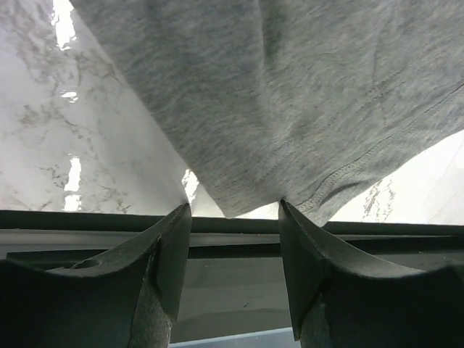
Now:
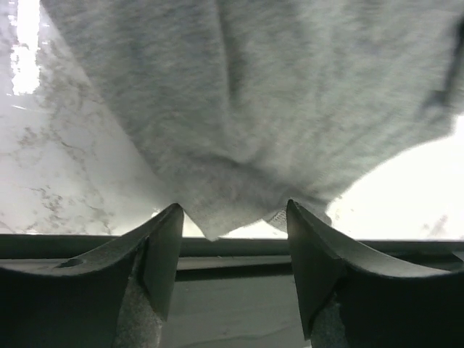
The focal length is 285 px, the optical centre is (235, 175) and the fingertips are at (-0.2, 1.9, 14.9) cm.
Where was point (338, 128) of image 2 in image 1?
[396, 97]
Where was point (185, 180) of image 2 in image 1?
[210, 160]
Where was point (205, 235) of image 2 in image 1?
[225, 215]
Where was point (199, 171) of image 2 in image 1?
[226, 150]
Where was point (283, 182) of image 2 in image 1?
[322, 159]
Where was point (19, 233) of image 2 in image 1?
[35, 210]
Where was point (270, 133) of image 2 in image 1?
[313, 105]
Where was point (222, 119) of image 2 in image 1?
[256, 90]
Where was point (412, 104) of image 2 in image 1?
out of view
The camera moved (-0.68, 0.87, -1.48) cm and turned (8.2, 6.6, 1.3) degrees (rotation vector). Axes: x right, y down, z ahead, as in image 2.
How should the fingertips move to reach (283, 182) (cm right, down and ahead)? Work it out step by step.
Same point in image 1: (322, 159)
Lens distortion: small
With the camera's turn undone = (322, 159) rotated by (-8.2, -6.6, -1.3) degrees = (287, 198)
Shift in y = 198 - 182 = 16 px
Pixels from centre = 198 - 175 = 23 px
Depth = (focal length · move down - pixels from centre · move ahead) / shift = (285 · 0.87 - 23 · (-1.48)) / 16 = (247.95 - (-34.04)) / 16 = 281.99 / 16 = 17.6 cm
Right of the camera = (x - centre x) · depth / focal length = (283 - 235) · 17.6 / 285 = 3.0 cm
Down from the camera = (y - centre y) · depth / focal length = (182 - 175) · 17.6 / 285 = 0.4 cm
Offset = (right, down, depth) - fingertips = (3.0, 0.4, 17.6) - (-0.2, 1.9, 14.9) = (3.2, -1.5, 2.7) cm
Between the fingers? no
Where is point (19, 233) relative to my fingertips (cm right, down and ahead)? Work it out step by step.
Same point in image 1: (35, 210)
Lens distortion: small
With the camera's turn undone = (35, 210) rotated by (-8.2, -6.6, -1.3) degrees = (-25, 264)
Shift in x = -25 - 19 = -44 px
Pixels from centre = -25 - 235 = -260 px
Depth = (focal length · move right - pixels from centre · move ahead) / shift = (285 · (-0.68) - (-260) · (-1.48)) / (-44) = (-193.8 - 384.8) / (-44) = -578.6 / (-44) = 13.2 cm
Right of the camera ≈ -10.2 cm
Down from the camera ≈ 2.7 cm
Offset = (right, down, depth) - fingertips = (-10.2, 2.7, 13.2) - (-0.2, 1.9, 14.9) = (-10.0, 0.8, -1.7) cm
Between the fingers? no
